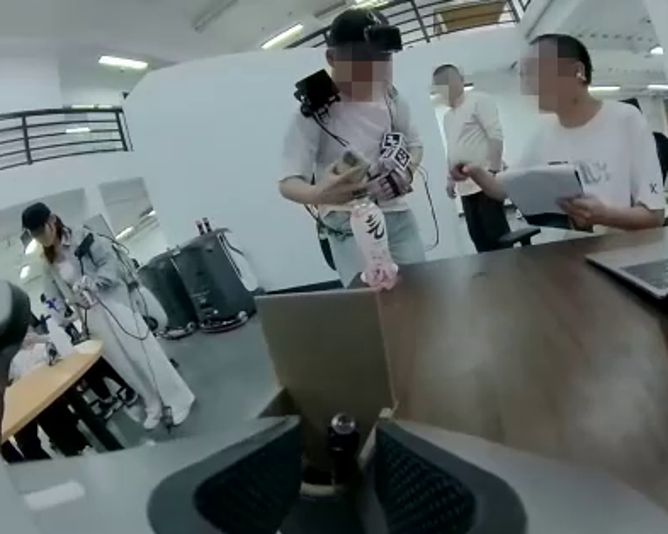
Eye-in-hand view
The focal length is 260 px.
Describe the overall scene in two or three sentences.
This is a bright indoor workspace with white walls, where several people are standing or sitting around tables. Some of them wear caps and have cables and electronic gear attached to them, while a seated person holds some papers. A gripper's dark jaws are at the bottom of the view, near an open cardboard box and a table with a bottle on it.

Tell me the distance between the tan box seen at [325, 349] and point [298, 240]. No need to be exact.
Roughly 298 cm

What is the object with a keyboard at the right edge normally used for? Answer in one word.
Computing

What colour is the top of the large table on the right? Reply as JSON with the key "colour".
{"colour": "brown"}

